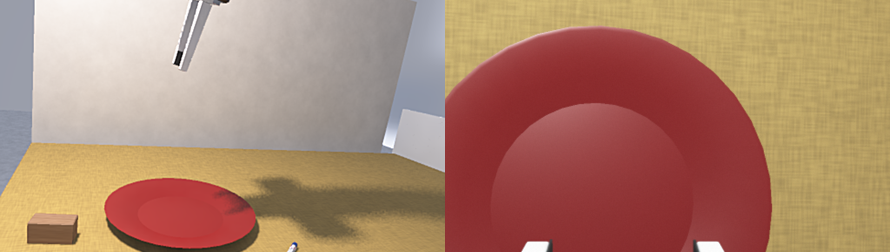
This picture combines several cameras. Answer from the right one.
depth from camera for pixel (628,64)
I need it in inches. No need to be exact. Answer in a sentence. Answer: Relative to the camera, pixel (628,64) sits at a depth of 15 inches.
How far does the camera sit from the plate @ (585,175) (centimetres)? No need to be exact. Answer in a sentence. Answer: The plate @ (585,175) is at a depth of 38 centimetres.
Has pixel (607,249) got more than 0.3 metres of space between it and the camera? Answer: Yes.
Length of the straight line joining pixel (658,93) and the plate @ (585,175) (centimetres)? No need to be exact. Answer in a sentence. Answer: The Euclidean distance from pixel (658,93) to the plate @ (585,175) measures 8 centimetres.
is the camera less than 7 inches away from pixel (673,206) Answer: No.
